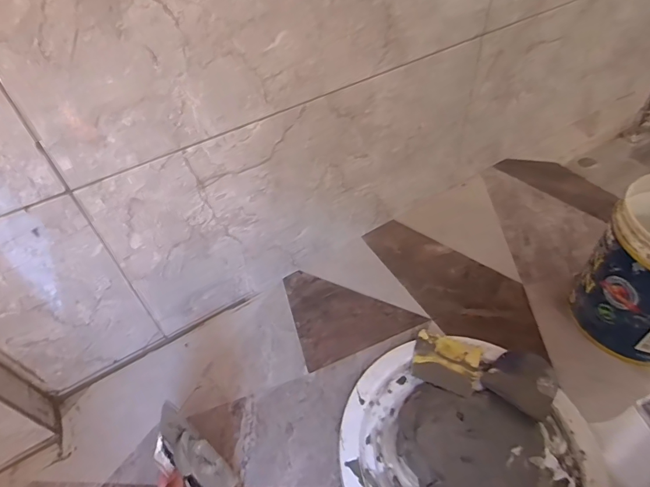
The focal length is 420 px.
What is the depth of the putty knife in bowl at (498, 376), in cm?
55.6
